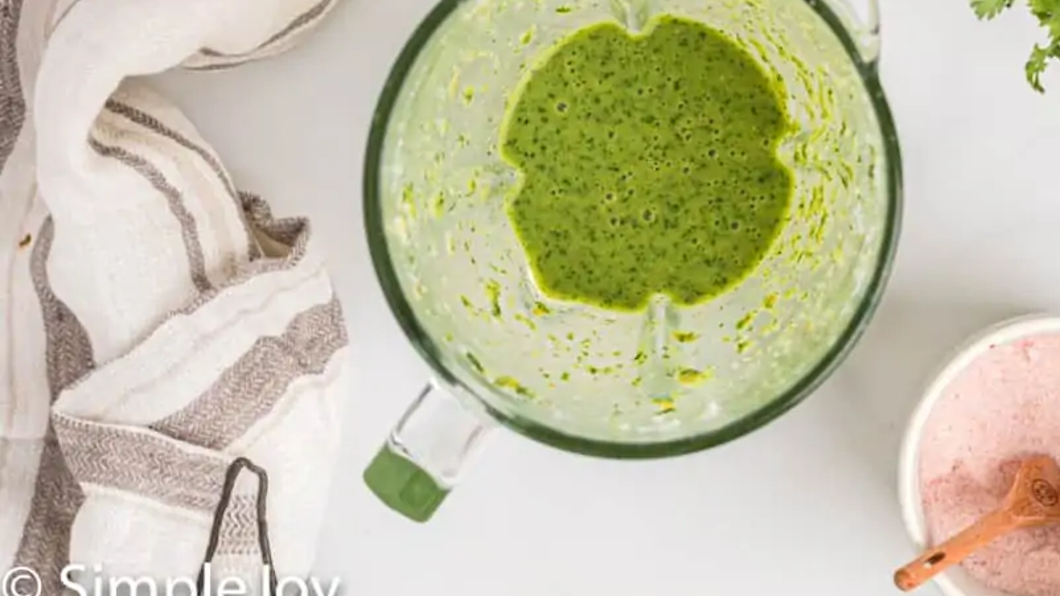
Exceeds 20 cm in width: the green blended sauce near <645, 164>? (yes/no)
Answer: No.
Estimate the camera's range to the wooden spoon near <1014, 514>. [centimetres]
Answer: 68.9 cm.
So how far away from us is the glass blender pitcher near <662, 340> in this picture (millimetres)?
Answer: 716 mm.
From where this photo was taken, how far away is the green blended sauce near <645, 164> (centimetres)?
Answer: 70.4 cm.
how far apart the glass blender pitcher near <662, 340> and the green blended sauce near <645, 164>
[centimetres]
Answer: 5.5 cm.
